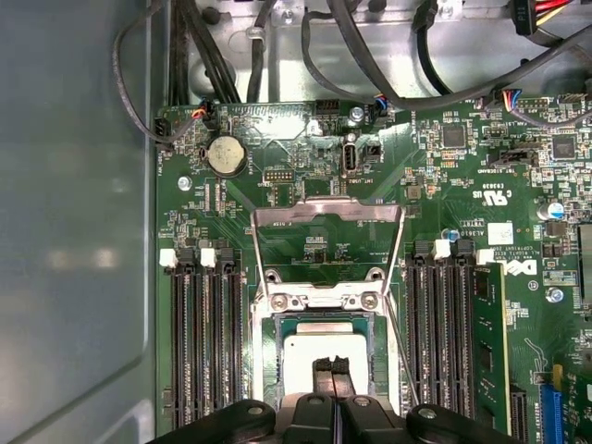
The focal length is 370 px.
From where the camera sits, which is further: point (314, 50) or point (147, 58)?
point (314, 50)

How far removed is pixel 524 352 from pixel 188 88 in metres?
0.24

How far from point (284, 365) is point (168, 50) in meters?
0.19

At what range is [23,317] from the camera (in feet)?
0.36

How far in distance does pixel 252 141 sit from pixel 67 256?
108 millimetres

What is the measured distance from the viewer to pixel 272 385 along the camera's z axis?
191 mm

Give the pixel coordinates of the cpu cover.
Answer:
(327,211)

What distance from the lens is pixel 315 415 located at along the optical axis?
0.10 metres

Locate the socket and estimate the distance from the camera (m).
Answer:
(277, 363), 0.191 m

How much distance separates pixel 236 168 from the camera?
0.19 metres

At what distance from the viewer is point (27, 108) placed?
0.11m

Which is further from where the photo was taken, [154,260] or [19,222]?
[154,260]

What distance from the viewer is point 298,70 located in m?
0.22

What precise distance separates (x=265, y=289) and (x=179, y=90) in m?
0.13

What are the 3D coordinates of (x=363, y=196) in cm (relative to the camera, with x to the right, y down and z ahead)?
(3.7, -1.7, 19.6)

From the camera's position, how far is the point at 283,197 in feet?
0.65

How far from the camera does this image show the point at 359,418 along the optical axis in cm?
9.9

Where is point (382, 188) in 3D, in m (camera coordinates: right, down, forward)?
(0.047, -0.022, 0.196)

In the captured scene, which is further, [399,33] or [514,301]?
[399,33]
